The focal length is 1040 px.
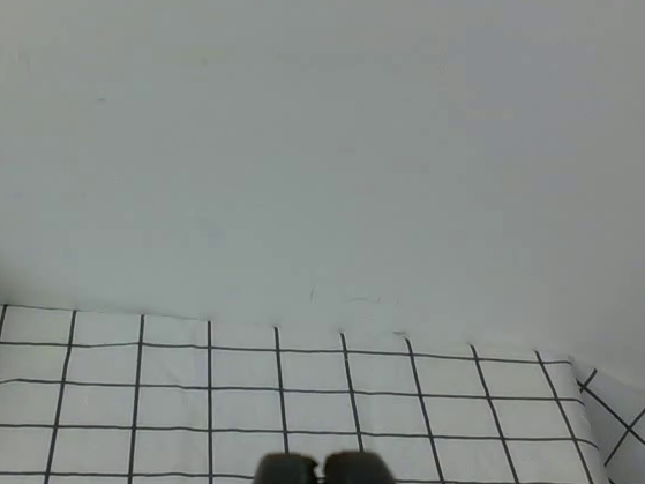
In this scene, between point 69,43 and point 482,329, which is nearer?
point 69,43

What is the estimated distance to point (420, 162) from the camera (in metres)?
0.69

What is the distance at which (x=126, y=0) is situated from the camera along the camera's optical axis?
62.2 cm

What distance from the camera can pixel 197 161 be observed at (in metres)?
0.68

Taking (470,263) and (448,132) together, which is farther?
(470,263)

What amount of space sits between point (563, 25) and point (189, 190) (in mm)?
259

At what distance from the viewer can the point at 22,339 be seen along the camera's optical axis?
28.04 inches

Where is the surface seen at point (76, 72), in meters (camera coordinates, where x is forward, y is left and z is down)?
(0.647, 0.153, -0.105)

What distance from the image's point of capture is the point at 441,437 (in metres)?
0.69

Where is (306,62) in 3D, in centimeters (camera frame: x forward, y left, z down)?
(64.8, 1.0, -11.1)

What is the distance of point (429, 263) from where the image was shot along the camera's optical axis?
734 mm

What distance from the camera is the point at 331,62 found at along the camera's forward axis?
64.8cm

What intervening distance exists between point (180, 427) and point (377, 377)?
0.15m

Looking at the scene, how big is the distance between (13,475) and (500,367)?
34.8cm

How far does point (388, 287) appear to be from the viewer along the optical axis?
29.28 inches

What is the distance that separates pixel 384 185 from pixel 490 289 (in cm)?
11.7

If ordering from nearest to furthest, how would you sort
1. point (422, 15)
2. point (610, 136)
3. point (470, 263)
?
point (422, 15)
point (610, 136)
point (470, 263)

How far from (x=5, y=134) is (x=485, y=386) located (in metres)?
0.37

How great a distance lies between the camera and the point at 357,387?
718 millimetres

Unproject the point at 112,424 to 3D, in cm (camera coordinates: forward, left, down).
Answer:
(65.7, 13.3, 11.6)

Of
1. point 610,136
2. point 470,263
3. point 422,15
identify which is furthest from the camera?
point 470,263

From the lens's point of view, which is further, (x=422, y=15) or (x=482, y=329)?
(x=482, y=329)

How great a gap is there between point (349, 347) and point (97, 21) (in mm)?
288
